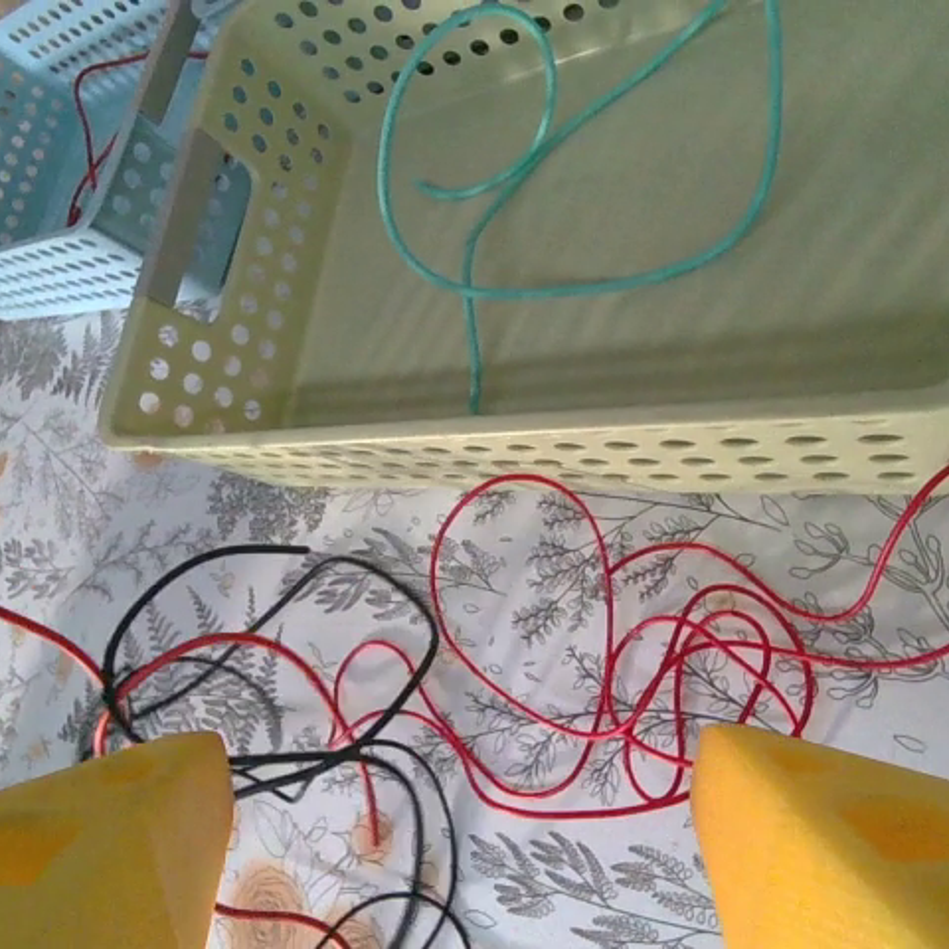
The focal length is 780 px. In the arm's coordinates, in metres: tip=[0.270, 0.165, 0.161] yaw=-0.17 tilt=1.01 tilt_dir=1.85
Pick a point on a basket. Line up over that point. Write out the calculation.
Basket: pixel (831, 356)
Spot straight below the gripper: (773, 794)
Error right in the image ~ 0.040 m
Error up in the image ~ 0.118 m
Image right, in the arm's axes = (cos(yaw), sin(yaw)) = (cos(-0.17), sin(-0.17)) = (0.986, -0.169)
Image up, in the arm's axes = (-sin(yaw), cos(yaw)) = (0.169, 0.986)
Move = error right * image right + error up * image up = 0.040 * (0.986, -0.169) + 0.118 * (0.169, 0.986) = (0.059, 0.110) m
New position = tip + move = (0.270, 0.165) + (0.059, 0.110) = (0.329, 0.275) m
Distance to move = sqrt(0.059**2 + 0.110**2) = 0.125 m
Lined up to begin with (within 0.02 m)? 0.125 >= 0.02, so no
